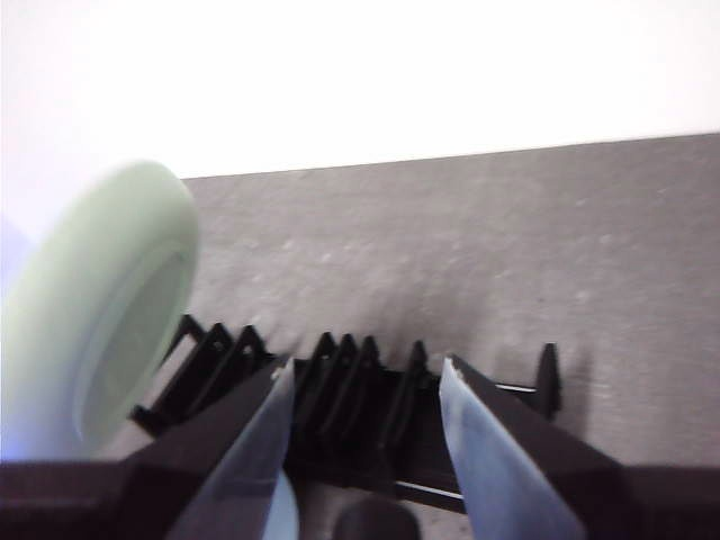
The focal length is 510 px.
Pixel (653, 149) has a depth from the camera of 64.7cm.
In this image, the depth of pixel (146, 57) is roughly 85.8cm.
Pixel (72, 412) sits 24.1cm from the camera.
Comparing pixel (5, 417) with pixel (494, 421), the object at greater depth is pixel (5, 417).
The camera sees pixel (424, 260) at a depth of 63.3cm.
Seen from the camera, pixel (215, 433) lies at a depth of 8.8cm.
